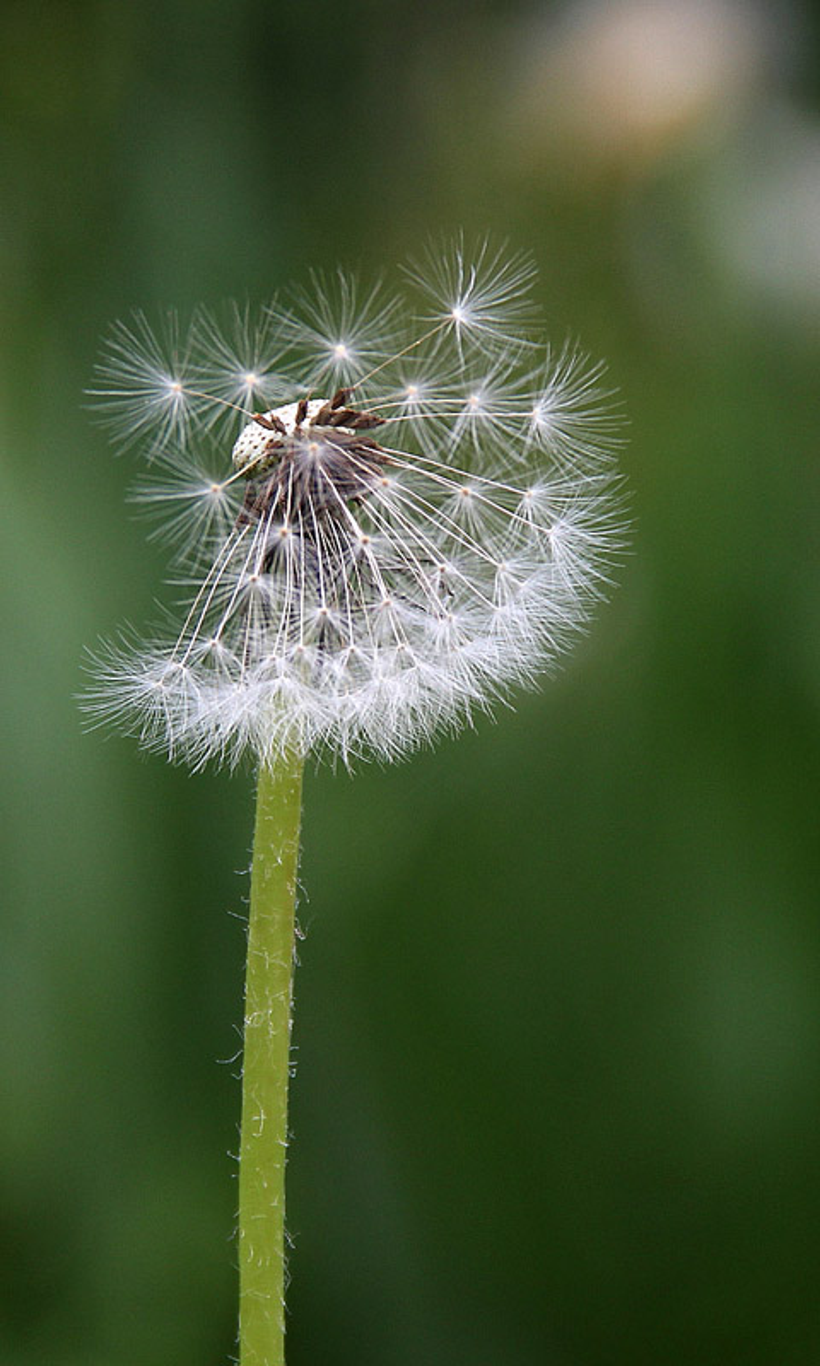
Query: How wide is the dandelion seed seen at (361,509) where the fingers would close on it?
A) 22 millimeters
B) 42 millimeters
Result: B)
